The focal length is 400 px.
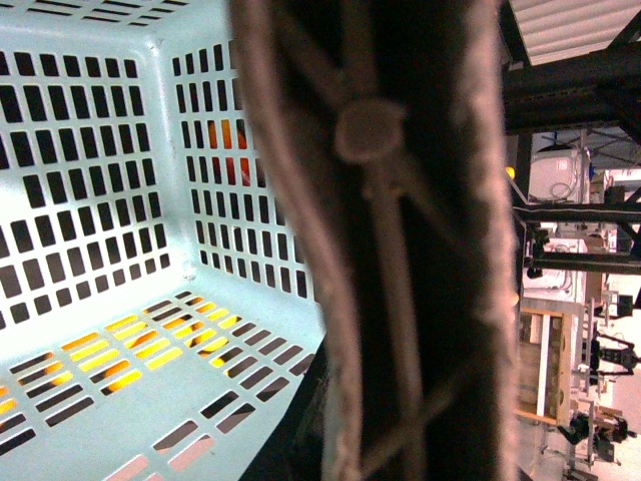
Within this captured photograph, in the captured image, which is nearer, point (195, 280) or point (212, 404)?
point (212, 404)

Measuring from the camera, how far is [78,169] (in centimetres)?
26.1

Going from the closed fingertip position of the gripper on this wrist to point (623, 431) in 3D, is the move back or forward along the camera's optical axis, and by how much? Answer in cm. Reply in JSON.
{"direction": "back", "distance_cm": 2.6}

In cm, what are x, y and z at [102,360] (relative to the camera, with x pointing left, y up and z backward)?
(15.3, -8.0, -27.9)

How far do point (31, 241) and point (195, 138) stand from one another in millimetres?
129

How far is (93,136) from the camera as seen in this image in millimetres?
263

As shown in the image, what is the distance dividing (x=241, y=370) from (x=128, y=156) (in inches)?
6.64

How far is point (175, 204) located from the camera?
0.311 metres

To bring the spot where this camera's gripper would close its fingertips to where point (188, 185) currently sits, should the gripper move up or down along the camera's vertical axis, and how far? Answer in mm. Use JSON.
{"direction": "up", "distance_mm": 68}

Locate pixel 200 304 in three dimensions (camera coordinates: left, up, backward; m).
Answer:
(0.095, -0.046, -0.320)

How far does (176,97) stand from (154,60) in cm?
2.8

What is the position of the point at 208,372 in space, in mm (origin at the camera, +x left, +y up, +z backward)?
(72, -81, -258)

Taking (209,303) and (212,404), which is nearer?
(212,404)

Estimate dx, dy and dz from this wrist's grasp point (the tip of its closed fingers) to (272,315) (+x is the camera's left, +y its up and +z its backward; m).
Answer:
(0.044, -0.030, -0.196)

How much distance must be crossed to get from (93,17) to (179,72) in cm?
6.5

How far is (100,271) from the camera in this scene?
0.283 m

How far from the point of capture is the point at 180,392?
24.3 centimetres

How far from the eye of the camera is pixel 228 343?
0.283 meters

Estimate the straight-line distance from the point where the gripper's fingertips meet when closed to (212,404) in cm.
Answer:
16.2

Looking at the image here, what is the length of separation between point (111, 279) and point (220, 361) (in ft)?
0.340

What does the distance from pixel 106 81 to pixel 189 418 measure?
218 millimetres

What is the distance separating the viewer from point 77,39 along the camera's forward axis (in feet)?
0.782

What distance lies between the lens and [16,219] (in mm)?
252

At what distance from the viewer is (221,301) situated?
1.053 ft
